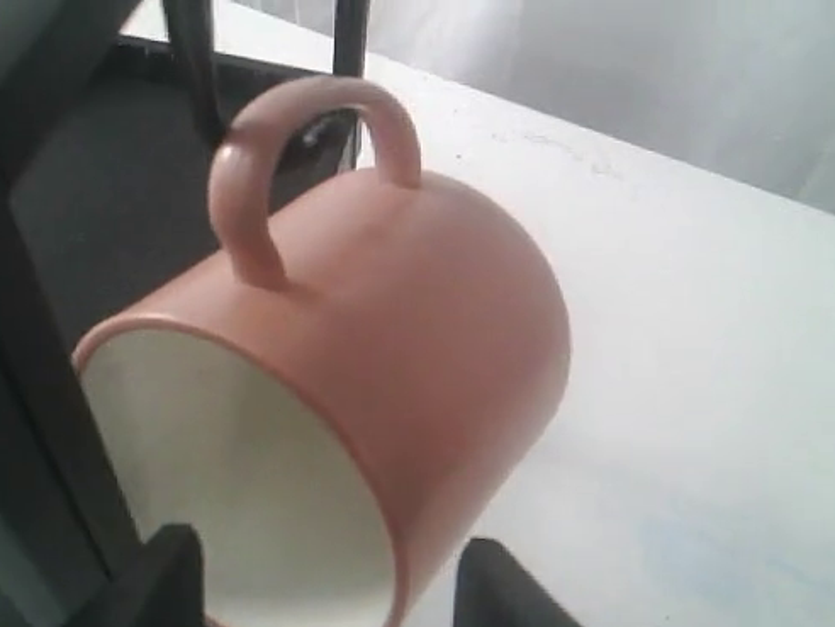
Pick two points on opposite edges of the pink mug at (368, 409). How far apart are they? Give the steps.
True size ≈ 8.0 cm
Opposite edges: (181, 277), (490, 495)
Size in pixels = √((490 − 181)² + (495 − 277)²) = 378 px
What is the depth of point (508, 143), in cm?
57.5
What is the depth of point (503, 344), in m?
0.178
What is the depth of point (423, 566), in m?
0.161
